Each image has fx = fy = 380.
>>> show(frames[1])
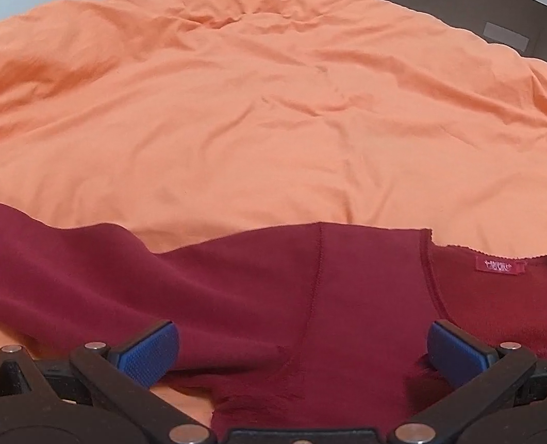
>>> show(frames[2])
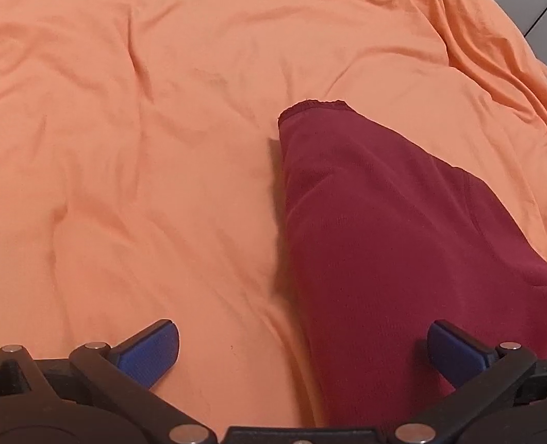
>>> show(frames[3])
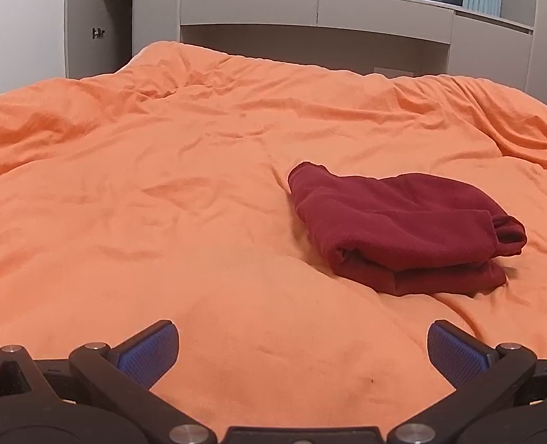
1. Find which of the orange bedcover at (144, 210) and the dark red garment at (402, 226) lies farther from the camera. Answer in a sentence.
Measured from the camera, the farther of the orange bedcover at (144, 210) and the dark red garment at (402, 226) is the orange bedcover.
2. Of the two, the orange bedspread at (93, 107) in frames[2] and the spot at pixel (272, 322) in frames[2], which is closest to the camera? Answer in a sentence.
Depth-wise, of the orange bedspread at (93, 107) in frames[2] and the spot at pixel (272, 322) in frames[2], the nearer is the spot at pixel (272, 322) in frames[2].
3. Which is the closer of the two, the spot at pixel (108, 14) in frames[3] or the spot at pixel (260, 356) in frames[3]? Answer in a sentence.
The spot at pixel (108, 14) in frames[3] and the spot at pixel (260, 356) in frames[3] differ in depth, and the closer of them is the spot at pixel (260, 356) in frames[3].
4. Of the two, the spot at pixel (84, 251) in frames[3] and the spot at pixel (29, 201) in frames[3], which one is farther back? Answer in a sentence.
Of the spot at pixel (84, 251) in frames[3] and the spot at pixel (29, 201) in frames[3], the more remote from the camera is the spot at pixel (29, 201) in frames[3].
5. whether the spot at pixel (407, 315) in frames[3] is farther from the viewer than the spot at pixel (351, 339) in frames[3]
yes
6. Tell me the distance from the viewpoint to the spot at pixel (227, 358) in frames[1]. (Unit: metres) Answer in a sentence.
Looking through the camera, the spot at pixel (227, 358) in frames[1] is about 0.233 m away.
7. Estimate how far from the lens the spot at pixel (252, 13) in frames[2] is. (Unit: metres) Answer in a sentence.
The camera is separated from the spot at pixel (252, 13) in frames[2] by 0.462 m.
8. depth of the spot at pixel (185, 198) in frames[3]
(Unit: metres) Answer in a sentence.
The depth of the spot at pixel (185, 198) in frames[3] is 0.537 m.
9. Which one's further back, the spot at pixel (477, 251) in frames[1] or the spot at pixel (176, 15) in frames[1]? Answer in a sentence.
Given the spot at pixel (477, 251) in frames[1] and the spot at pixel (176, 15) in frames[1], the farther one from the lens is the spot at pixel (176, 15) in frames[1].
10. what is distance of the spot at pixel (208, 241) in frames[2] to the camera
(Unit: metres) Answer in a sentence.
The camera sees the spot at pixel (208, 241) in frames[2] at a depth of 0.254 m.
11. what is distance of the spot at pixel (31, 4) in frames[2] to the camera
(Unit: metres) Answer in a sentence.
Along the camera's viewing axis, the spot at pixel (31, 4) in frames[2] is 0.319 m out.
